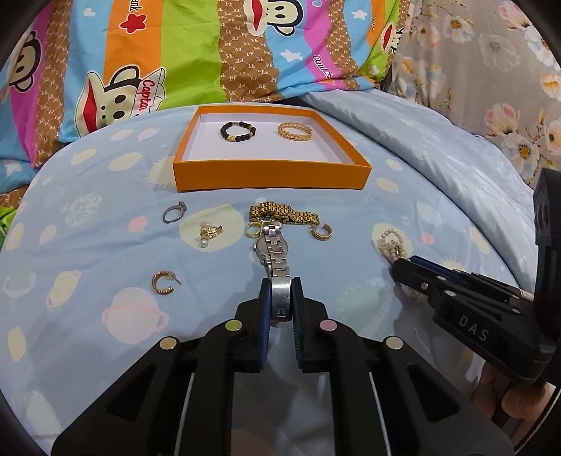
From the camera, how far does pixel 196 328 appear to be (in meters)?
0.112

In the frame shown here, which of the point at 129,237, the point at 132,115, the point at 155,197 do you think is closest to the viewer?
the point at 129,237

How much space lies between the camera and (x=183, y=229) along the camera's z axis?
0.531 feet

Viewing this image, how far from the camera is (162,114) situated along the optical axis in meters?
0.331

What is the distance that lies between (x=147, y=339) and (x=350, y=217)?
19.5cm

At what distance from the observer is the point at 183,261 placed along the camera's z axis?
0.142 meters

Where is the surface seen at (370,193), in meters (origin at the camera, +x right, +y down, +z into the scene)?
(0.107, -0.041, 0.237)

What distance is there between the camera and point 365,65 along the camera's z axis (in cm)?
71.6

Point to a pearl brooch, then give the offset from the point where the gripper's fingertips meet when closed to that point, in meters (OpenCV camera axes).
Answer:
(209, 232), offset (-0.055, -0.031, 0.032)

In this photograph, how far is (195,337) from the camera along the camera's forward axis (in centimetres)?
10.8

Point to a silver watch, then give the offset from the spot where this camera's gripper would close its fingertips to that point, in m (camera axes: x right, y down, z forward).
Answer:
(275, 251), offset (-0.003, -0.019, 0.015)

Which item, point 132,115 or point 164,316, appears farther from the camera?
point 132,115

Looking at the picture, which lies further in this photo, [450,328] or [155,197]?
[155,197]

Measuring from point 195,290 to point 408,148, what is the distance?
389mm

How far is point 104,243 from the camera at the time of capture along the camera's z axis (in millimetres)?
137

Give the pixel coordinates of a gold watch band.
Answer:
(281, 214)

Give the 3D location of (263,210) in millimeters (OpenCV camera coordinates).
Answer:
(-14, -14, 177)

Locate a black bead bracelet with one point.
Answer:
(237,132)

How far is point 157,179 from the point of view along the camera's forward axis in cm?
20.0

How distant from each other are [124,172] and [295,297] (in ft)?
0.789

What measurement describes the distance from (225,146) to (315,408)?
0.287m

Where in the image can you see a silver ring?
(174, 213)

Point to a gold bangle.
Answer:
(295, 131)
